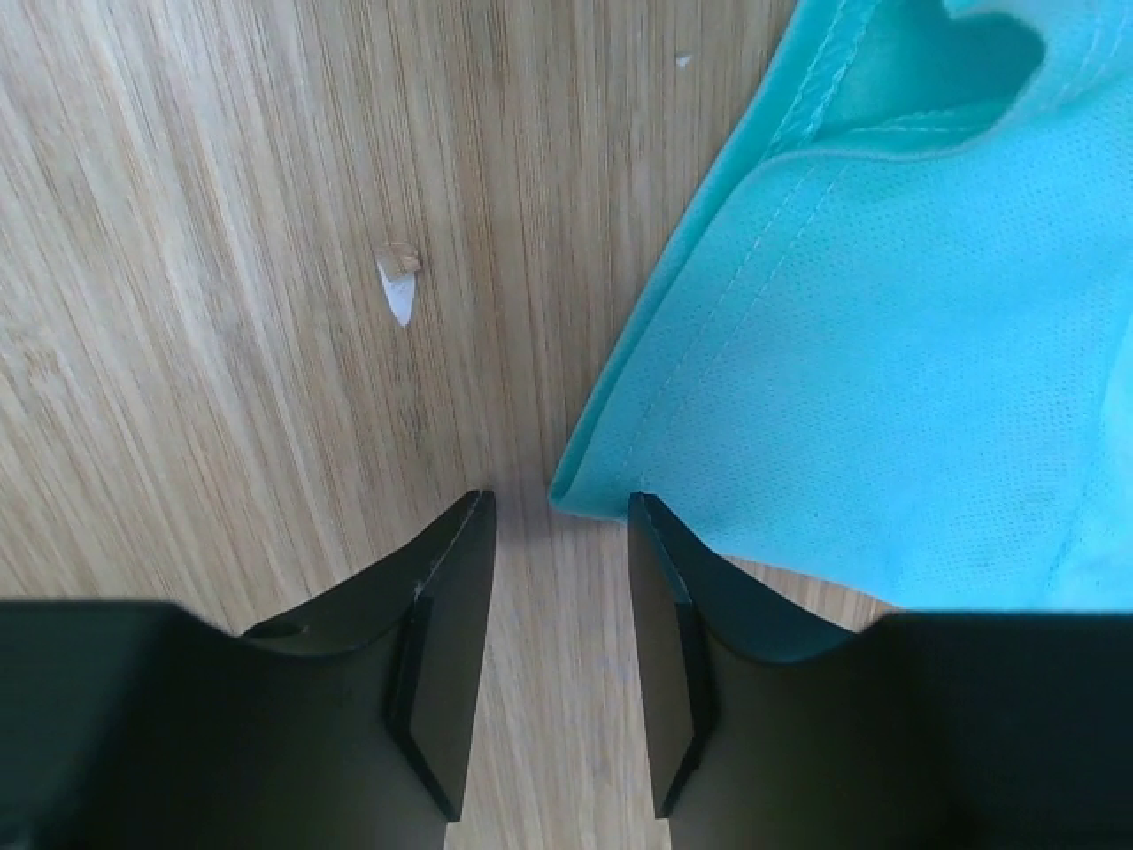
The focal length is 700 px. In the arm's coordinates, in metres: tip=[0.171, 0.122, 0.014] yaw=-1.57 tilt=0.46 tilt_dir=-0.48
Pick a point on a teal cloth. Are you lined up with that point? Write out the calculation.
Teal cloth: at (868, 376)
Where the gripper would land: (553, 499)
Offset right in the image: about 0.070 m
Offset up in the image: about 0.024 m
Image right, in the arm's axes = (cos(yaw), sin(yaw)) = (cos(-1.57), sin(-1.57)) = (0.001, -1.000)
Image up, in the arm's axes = (-sin(yaw), cos(yaw)) = (1.000, 0.001)
Move = offset right * image right + offset up * image up = 0.070 * (0.001, -1.000) + 0.024 * (1.000, 0.001) = (0.024, -0.070) m
Goal = tip + move = (0.171, 0.122) + (0.024, -0.070) = (0.195, 0.052) m
Length of the move = sqrt(0.024^2 + (-0.070)^2) = 0.074 m
Lined up (within 0.02 m)? 0.074 >= 0.02, so no
